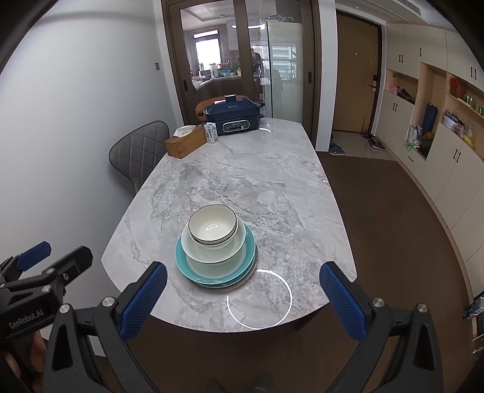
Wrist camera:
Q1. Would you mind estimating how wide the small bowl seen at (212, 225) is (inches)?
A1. 4.5 inches

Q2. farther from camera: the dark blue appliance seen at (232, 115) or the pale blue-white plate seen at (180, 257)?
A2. the dark blue appliance

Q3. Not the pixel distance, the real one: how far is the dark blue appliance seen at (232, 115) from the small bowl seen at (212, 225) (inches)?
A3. 29.1 inches

